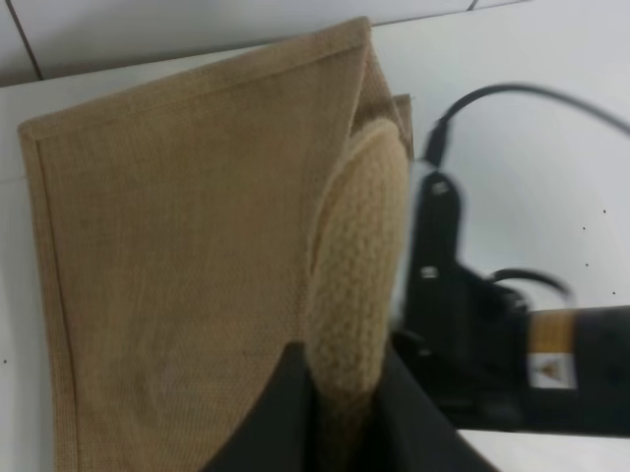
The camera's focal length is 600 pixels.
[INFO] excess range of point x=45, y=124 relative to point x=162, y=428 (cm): 7
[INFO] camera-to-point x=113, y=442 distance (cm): 39
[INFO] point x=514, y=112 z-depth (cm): 49
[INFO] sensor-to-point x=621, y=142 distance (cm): 50
